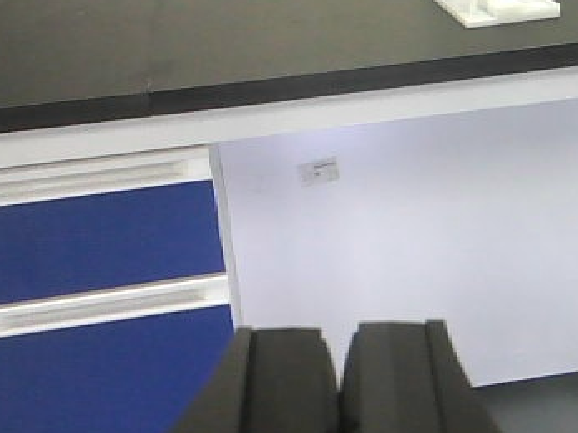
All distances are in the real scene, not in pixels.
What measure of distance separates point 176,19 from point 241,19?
7.8 cm

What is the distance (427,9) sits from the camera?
0.891 metres

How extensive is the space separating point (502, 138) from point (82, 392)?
69.6cm

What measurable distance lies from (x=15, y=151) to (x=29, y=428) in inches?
12.80

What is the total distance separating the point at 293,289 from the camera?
1305 millimetres

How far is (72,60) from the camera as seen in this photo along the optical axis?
0.832 meters

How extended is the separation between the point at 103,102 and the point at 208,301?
24.3cm

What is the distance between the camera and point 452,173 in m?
1.235

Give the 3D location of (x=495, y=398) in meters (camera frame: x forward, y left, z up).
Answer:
(1.421, -0.358, -0.316)

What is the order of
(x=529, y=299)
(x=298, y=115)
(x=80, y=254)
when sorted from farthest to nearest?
1. (x=529, y=299)
2. (x=80, y=254)
3. (x=298, y=115)

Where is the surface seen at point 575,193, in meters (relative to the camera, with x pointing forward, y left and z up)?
(1.275, -0.453, 0.036)

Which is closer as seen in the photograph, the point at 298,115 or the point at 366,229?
the point at 298,115

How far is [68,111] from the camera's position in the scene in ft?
2.426

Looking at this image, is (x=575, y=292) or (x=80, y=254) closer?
(x=80, y=254)

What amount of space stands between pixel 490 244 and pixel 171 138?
69.6 centimetres

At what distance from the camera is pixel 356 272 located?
1.300m

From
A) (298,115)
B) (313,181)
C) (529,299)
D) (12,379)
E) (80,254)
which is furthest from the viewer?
(529,299)

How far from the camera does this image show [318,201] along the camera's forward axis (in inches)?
48.57

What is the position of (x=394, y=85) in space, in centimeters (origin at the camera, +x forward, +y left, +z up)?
(75.5, -9.8, 12.2)

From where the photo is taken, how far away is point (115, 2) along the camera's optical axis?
1023 millimetres

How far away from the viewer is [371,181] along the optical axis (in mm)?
1227

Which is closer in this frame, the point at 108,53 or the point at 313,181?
the point at 108,53

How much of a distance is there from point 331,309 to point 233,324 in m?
0.470
